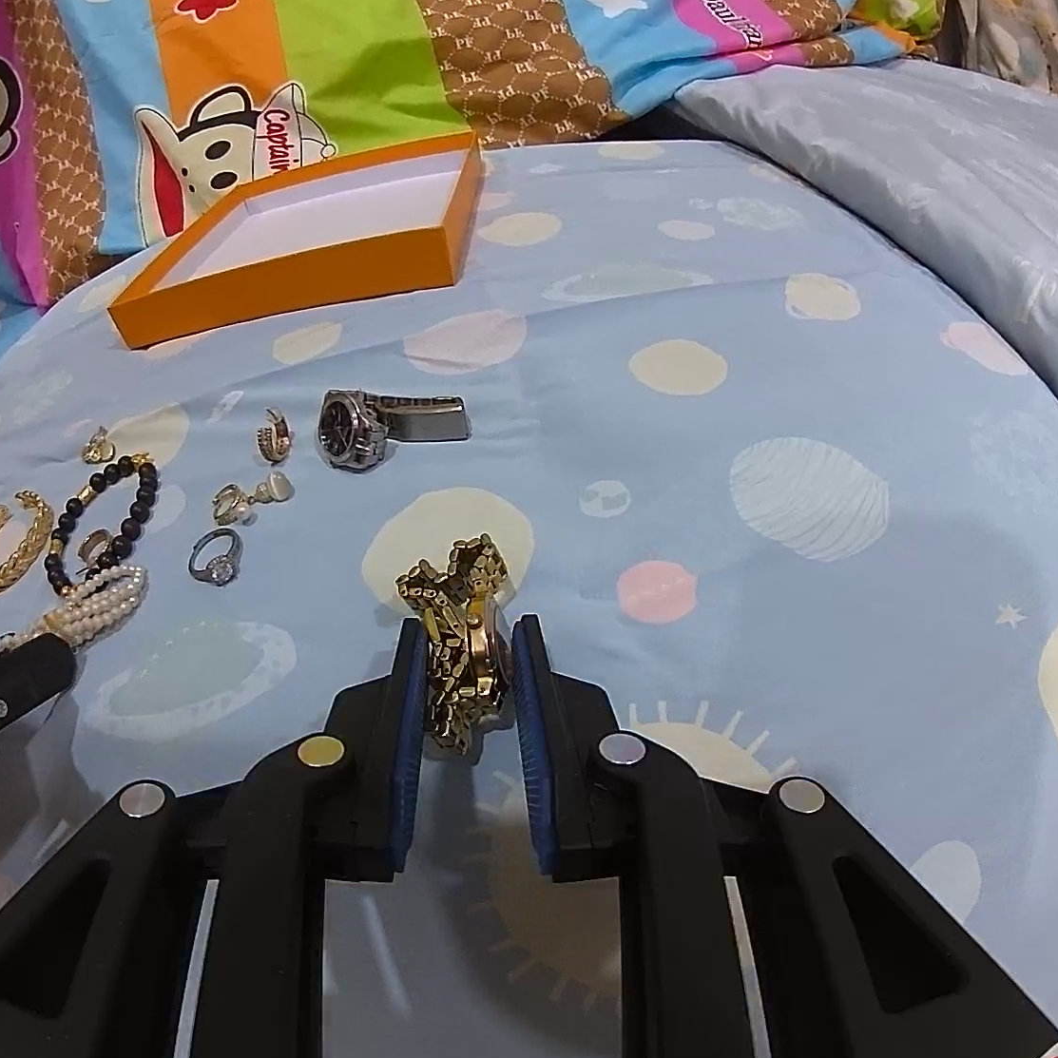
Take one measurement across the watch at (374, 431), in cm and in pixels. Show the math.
Real size: about 5.4 cm
Edges: (317, 431), (470, 431)
Apparent size = 470 - 317 = 153 px
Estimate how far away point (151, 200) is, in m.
0.497
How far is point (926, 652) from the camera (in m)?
0.109
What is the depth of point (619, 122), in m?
0.443
